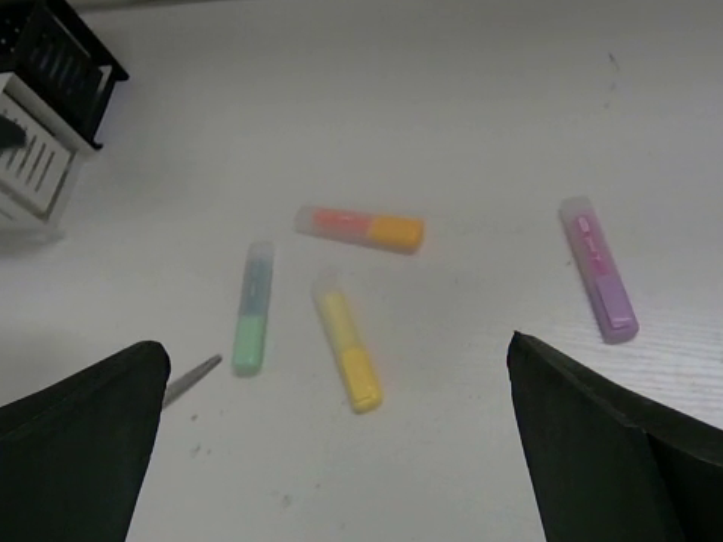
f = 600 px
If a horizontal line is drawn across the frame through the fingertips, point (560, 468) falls below it.
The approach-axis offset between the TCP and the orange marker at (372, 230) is 27.0 centimeters.
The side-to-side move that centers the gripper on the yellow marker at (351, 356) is 0.2 centimeters to the right.
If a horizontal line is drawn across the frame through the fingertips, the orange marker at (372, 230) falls above it.
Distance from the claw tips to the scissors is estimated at 38.5 centimeters.
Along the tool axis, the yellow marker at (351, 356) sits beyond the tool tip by 16.6 centimeters.
